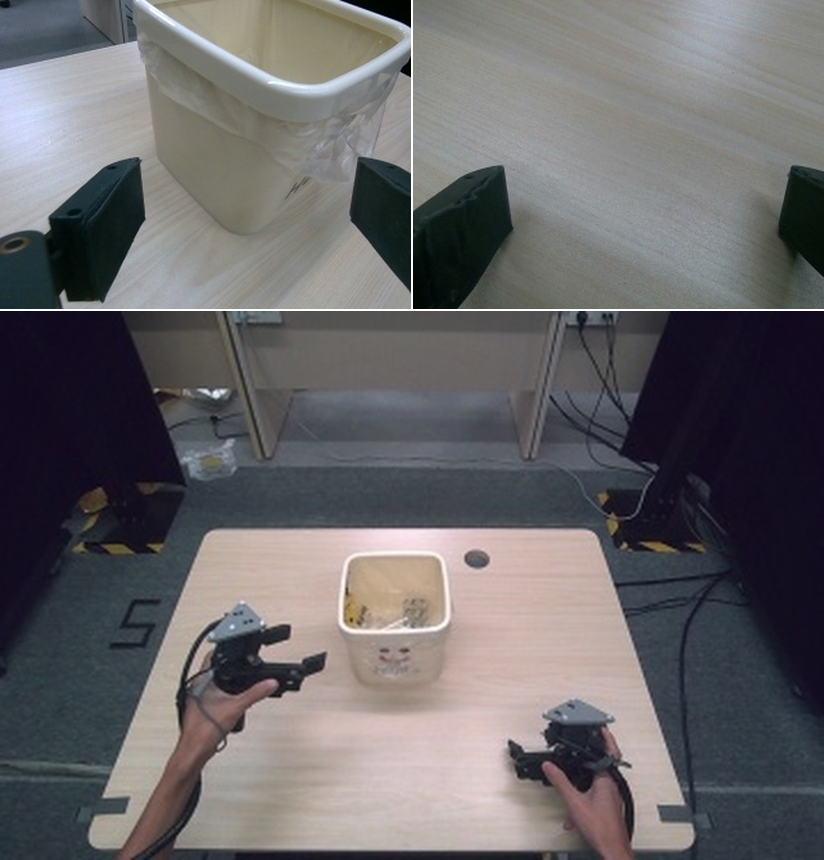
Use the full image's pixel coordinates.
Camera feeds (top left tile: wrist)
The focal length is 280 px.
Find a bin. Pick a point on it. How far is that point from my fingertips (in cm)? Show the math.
Where the fingertips would meet: pixel (251, 173), depth ≈ 11.4 cm
Bin: pixel (257, 121), depth ≈ 14.5 cm
Forward = object depth − fingertip depth = 14.5 − 11.4 = 3.1 cm
Right of the fingertips ≈ 0.6 cm
Down from the fingertips ≈ -2.5 cm
Total distance = √(forward² + right² + down²) = √(3.1² + 0.6² + (-2.5)²) = 4.0 cm
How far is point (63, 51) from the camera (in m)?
1.59
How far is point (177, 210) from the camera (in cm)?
24.6
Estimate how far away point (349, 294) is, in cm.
21.7
